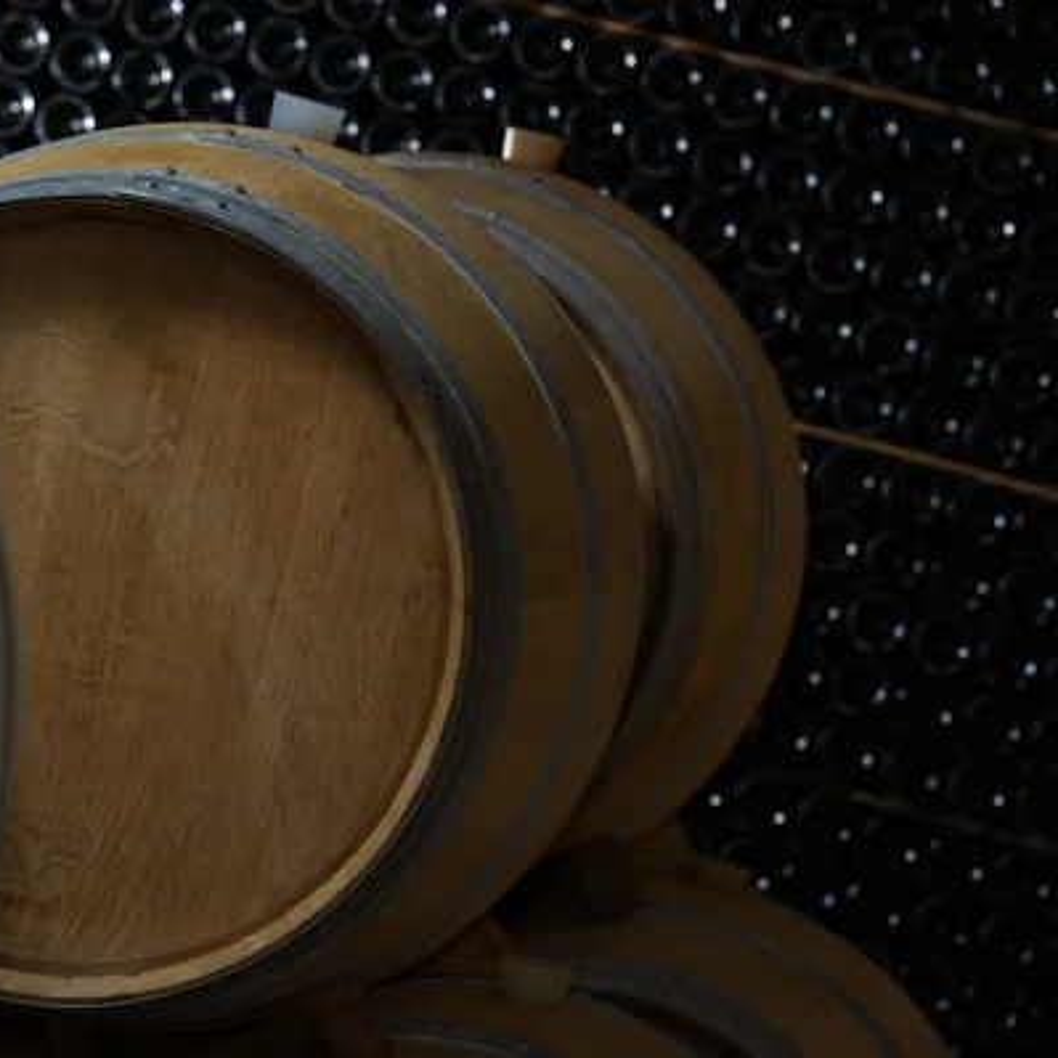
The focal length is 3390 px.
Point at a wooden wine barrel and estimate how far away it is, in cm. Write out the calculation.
Location: (274, 558)
Endpoints: (210, 128), (322, 979)
Size in the image = √((322 - 210)² + (979 - 128)²) = 858 px
Actual size ≈ 66.0 cm
Distance from the camera = focal length · actual size / size in the image = 3390 · 66.0 / 858 = 260.8 cm
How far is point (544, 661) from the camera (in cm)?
262.9
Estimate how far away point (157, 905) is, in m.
2.572
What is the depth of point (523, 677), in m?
2.601
